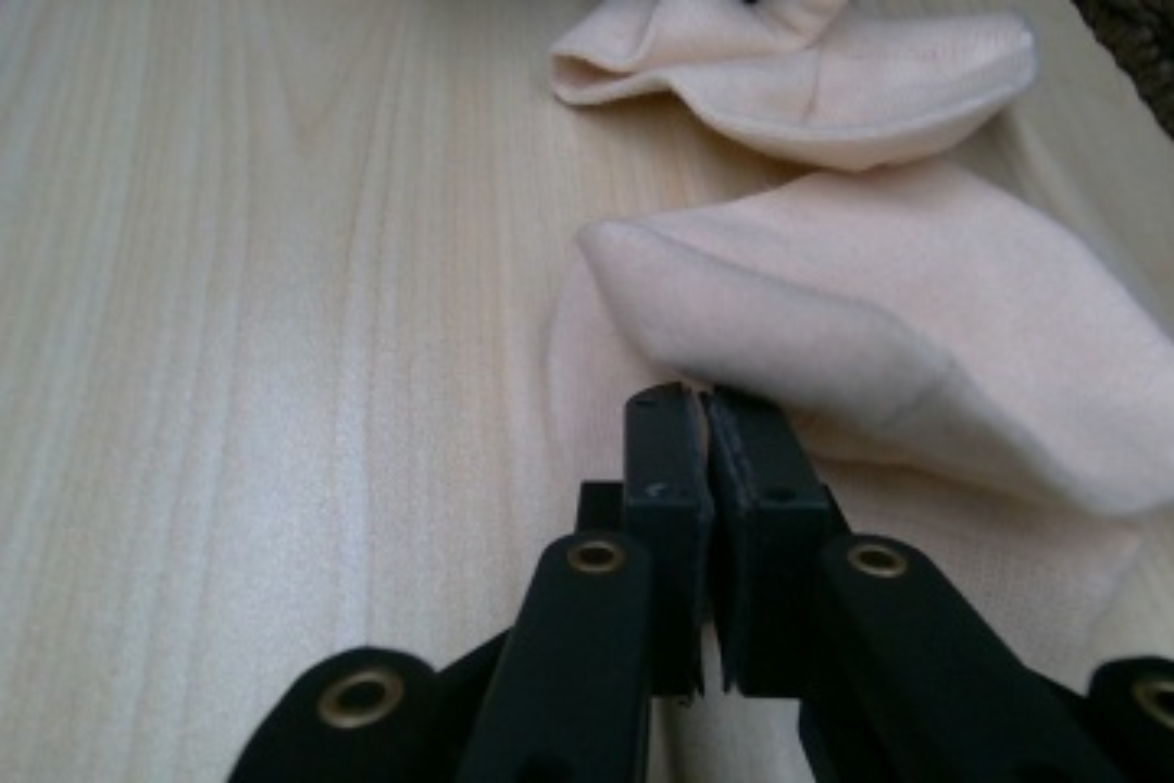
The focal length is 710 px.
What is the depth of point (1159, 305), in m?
0.14
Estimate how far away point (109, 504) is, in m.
0.11
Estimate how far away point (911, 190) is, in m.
0.12
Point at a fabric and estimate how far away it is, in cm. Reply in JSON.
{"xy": [859, 102], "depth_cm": 13.5}
